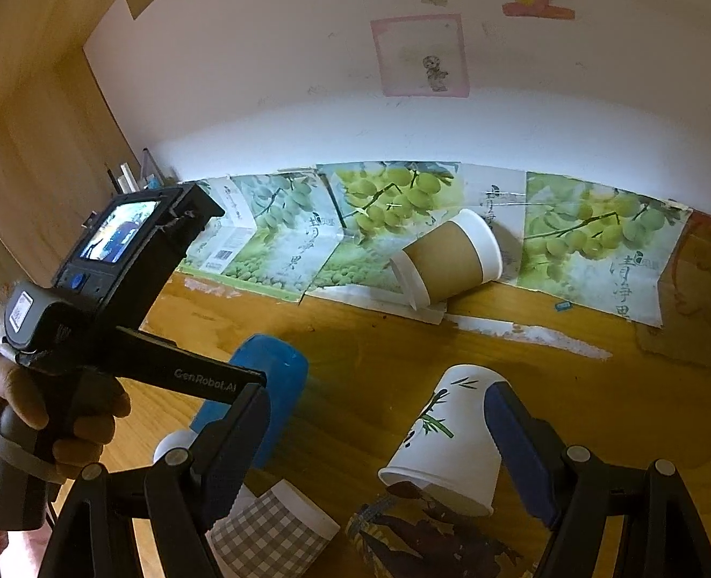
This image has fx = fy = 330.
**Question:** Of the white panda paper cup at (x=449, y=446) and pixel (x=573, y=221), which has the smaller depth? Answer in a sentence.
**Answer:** It looks like the white panda paper cup at (x=449, y=446) is nearer.

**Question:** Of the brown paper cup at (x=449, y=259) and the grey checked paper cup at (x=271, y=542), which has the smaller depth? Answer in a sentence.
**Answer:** It looks like the grey checked paper cup is nearer.

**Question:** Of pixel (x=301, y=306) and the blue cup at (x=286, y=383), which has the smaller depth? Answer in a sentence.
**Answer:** It looks like the blue cup at (x=286, y=383) is nearer.

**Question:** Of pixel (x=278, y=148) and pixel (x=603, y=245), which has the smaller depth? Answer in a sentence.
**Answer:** It looks like pixel (x=603, y=245) is nearer.

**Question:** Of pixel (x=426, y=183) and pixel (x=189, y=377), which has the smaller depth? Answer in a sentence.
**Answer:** It looks like pixel (x=189, y=377) is nearer.

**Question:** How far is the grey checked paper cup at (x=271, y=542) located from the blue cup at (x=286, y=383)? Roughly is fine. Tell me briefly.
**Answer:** Somewhere around 12 cm.

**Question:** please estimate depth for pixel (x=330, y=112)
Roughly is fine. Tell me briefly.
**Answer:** Maybe 28 cm.

